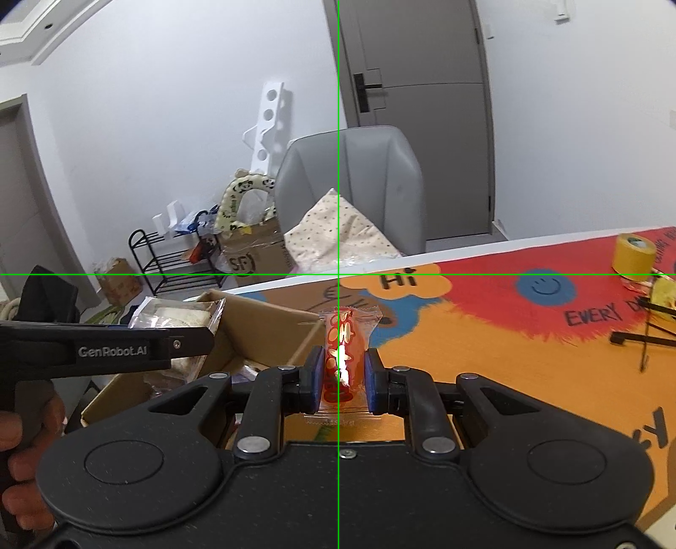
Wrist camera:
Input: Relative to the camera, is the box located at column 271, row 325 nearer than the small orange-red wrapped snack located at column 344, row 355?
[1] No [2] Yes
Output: 1
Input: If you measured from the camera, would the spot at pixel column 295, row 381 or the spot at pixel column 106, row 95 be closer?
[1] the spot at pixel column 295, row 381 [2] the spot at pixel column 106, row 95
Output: 1
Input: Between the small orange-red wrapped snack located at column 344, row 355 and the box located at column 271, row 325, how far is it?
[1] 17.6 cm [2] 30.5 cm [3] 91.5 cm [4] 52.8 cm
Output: 1
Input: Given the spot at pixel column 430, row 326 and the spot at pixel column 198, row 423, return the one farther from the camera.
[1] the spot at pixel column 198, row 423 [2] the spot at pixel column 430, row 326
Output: 2
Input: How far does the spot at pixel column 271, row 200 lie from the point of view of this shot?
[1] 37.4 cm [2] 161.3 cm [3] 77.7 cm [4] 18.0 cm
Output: 2
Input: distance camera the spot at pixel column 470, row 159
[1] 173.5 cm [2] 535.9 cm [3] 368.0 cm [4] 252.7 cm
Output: 1
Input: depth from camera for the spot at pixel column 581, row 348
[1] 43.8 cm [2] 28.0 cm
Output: 2
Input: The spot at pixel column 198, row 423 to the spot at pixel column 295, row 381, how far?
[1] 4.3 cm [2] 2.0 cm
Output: 1
